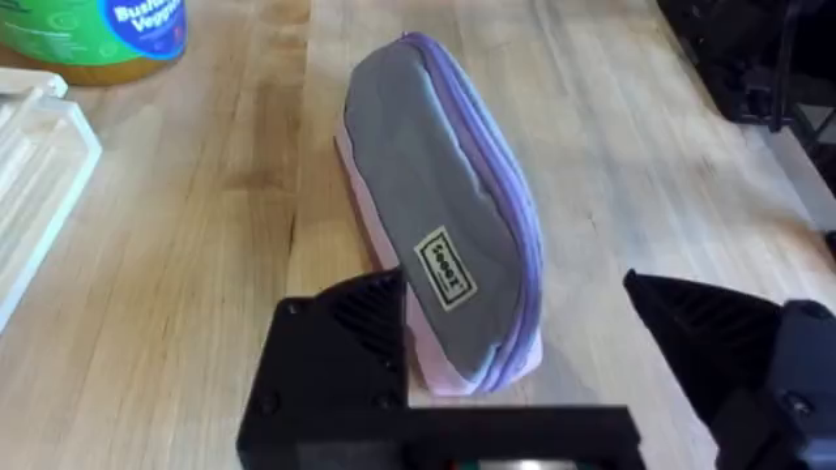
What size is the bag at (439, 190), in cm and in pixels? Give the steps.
Real size ≈ 17.5 cm
Opposite edges: (383, 47), (514, 380)
Apparent size = sqrt((514 - 383)^2 + (380 - 47)^2) = 358 px
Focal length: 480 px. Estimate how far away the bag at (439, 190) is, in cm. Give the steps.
Depth = focal length * real size / apparent size = 480 * 17.5 / 358 = 23.5 cm
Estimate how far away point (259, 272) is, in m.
0.288
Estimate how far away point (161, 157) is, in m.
0.320
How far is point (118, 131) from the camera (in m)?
0.327
